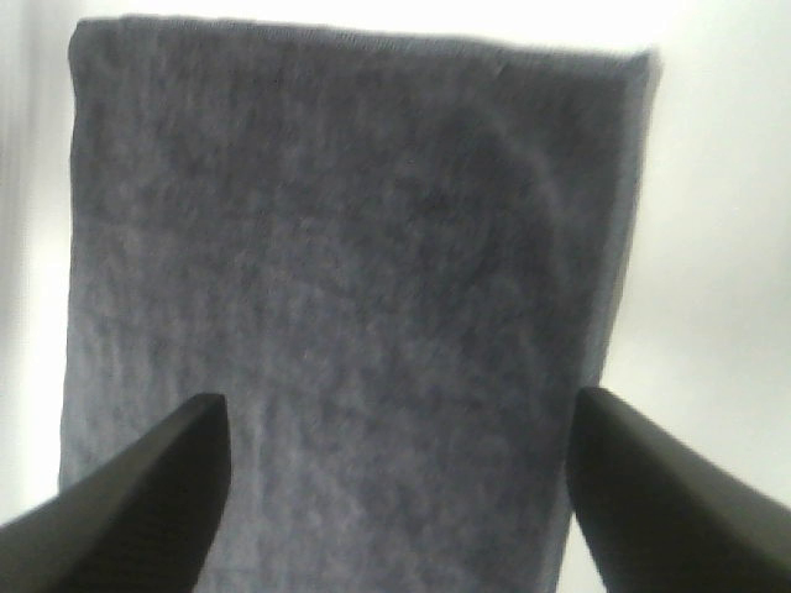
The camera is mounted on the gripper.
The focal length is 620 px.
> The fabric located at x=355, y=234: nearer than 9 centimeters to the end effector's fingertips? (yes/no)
no
